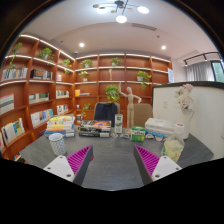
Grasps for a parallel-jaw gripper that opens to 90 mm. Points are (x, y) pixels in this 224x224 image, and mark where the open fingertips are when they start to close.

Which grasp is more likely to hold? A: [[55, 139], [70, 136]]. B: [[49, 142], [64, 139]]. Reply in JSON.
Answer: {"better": "B", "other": "finger_hits_object"}

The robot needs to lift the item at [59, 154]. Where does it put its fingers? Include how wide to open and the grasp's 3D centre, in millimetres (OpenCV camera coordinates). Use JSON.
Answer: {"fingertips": [[49, 143], [64, 139]], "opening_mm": 90, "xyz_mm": [-277, 151, 351]}

